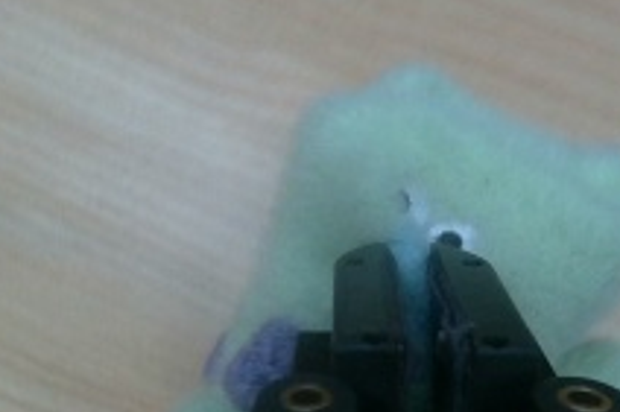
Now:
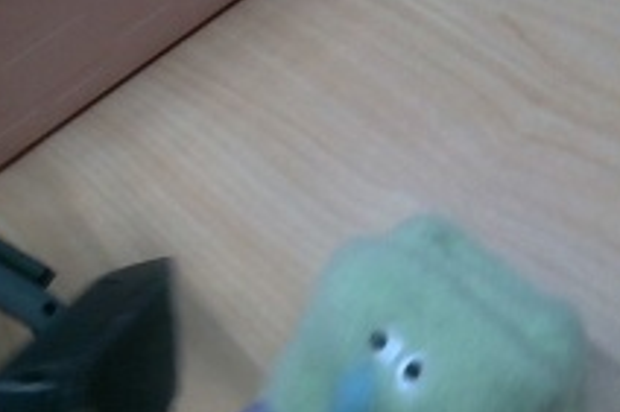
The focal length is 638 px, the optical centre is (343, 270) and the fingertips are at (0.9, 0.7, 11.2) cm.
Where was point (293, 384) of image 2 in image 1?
[311, 281]
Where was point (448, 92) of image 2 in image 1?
out of view
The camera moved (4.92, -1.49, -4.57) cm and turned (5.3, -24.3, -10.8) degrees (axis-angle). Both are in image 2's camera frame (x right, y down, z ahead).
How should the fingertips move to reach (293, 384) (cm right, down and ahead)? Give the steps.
In image 1: (311, 281)
Lens distortion: small
With the camera's turn undone = (311, 281) rotated by (-5.3, 24.3, 10.8) degrees = (585, 364)
Parallax in x = 585 - 293 = 292 px
Pixels from centre = 585 - 343 = 242 px
Depth = (focal length * move right - pixels from centre * move ahead) / parallax = (638 * 4.92 - 242 * (-4.57)) / 292 = (3138.96 - (-1105.94)) / 292 = 4244.9 / 292 = 14.5 cm
Right of the camera = (x - centre x) * depth / focal length = (293 - 343) * 14.5 / 638 = -1.1 cm
Down from the camera = (y - centre y) * depth / focal length = (384 - 270) * 14.5 / 638 = 2.6 cm
Offset = (right, down, depth) - fingertips = (-1.1, 2.6, 14.5) - (0.9, 0.7, 11.2) = (-2.0, 1.9, 3.3) cm
Between the fingers? no
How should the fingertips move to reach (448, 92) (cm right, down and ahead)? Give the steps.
In image 1: out of view, so can't triangulate
Depth by eye ≈ 25.1 cm
Right of the camera = (x - centre x) * depth / focal length = (448 - 343) * 25.1 / 638 = 4.1 cm
Down from the camera = (y - centre y) * depth / focal length = (92 - 270) * 25.1 / 638 = -7.0 cm
Offset = (right, down, depth) - fingertips = (4.1, -7.0, 25.1) - (0.9, 0.7, 11.2) = (3.2, -7.7, 13.9) cm
Between the fingers? no
